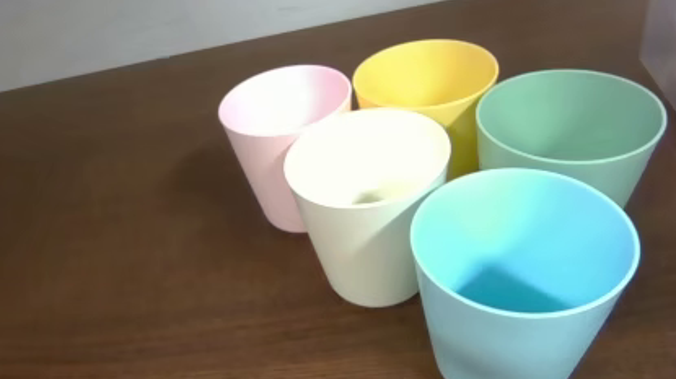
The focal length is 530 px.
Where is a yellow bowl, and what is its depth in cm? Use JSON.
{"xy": [430, 77], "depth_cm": 32.1}
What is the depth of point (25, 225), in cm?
42.3
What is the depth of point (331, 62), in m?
0.51
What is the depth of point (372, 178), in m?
0.30
